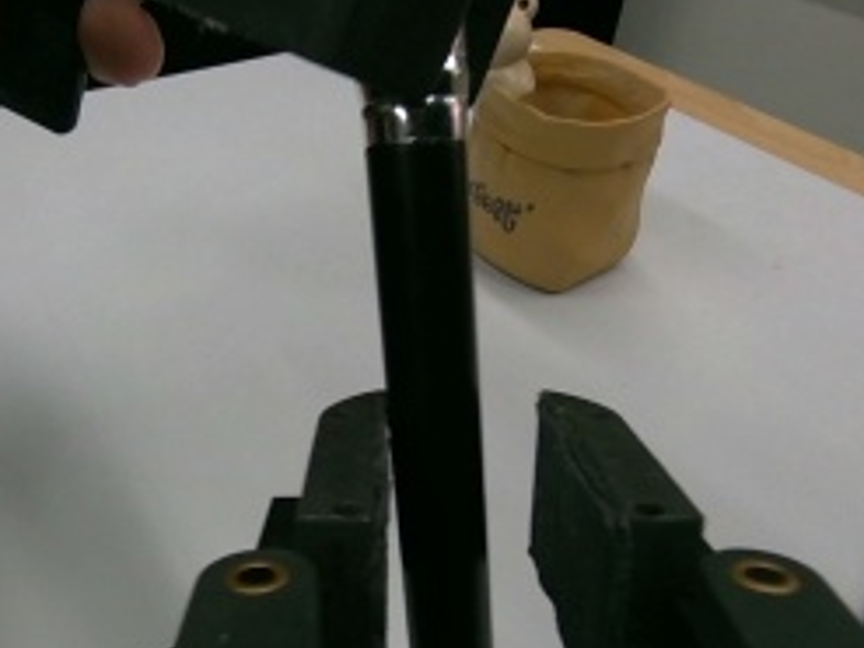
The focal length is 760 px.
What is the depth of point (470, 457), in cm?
8.4
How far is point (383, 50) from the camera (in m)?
0.078
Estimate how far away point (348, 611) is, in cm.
7.6
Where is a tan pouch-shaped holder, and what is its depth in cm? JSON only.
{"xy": [564, 138], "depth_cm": 28.3}
